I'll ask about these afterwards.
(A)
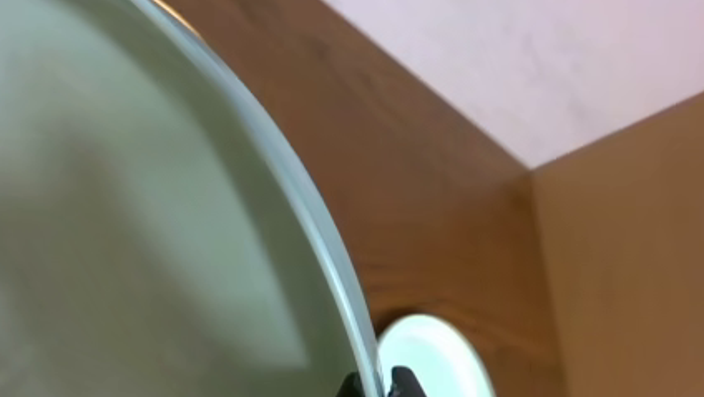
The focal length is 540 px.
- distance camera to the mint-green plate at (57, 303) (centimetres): 12.9
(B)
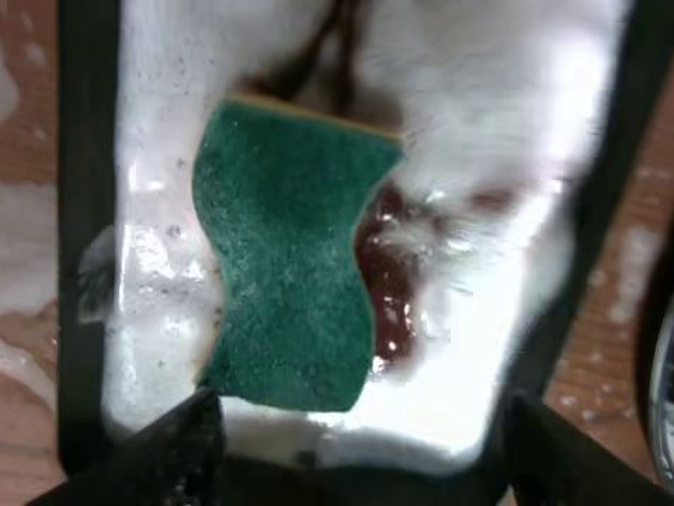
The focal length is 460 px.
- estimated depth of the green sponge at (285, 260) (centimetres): 17.2
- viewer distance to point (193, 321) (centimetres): 19.6
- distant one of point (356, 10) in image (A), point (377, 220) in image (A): point (356, 10) in image (A)
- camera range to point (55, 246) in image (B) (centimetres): 19.5
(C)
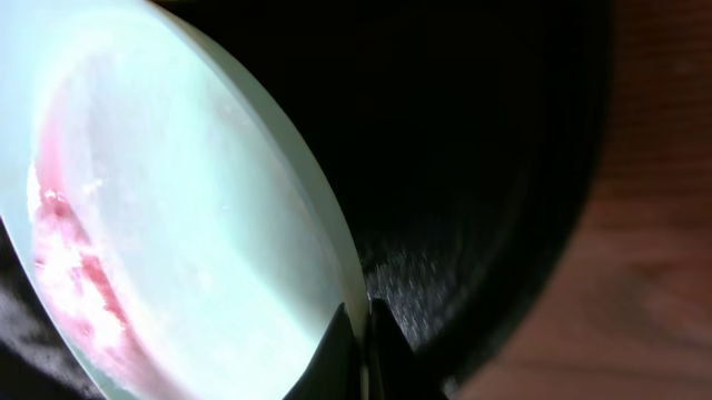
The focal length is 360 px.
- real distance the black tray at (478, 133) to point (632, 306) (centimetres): 10.1
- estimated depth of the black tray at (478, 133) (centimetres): 14.9
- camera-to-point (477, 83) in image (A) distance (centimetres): 81.2
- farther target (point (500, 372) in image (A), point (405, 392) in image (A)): point (500, 372) in image (A)
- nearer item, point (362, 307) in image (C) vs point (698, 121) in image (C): point (362, 307) in image (C)
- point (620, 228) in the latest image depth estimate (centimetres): 15.0
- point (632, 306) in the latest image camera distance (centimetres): 15.5
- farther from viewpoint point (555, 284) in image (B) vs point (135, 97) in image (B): point (555, 284) in image (B)
